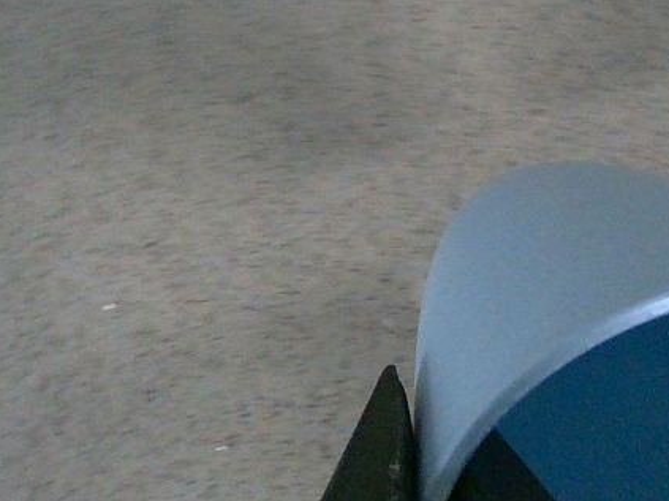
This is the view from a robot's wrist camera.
depth of pixel (279, 119)
(in cm) Reply in plain English.
Answer: Along the camera's viewing axis, pixel (279, 119) is 29.1 centimetres out.
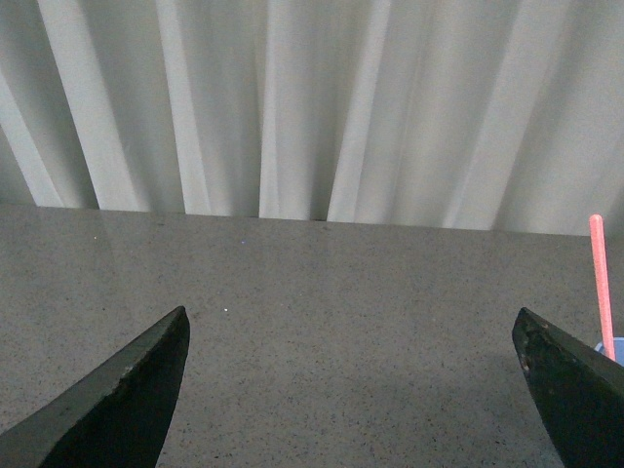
depth of pixel (492, 252)
(in cm) Reply in plain English.
Answer: Along the camera's viewing axis, pixel (492, 252) is 62.6 centimetres out.
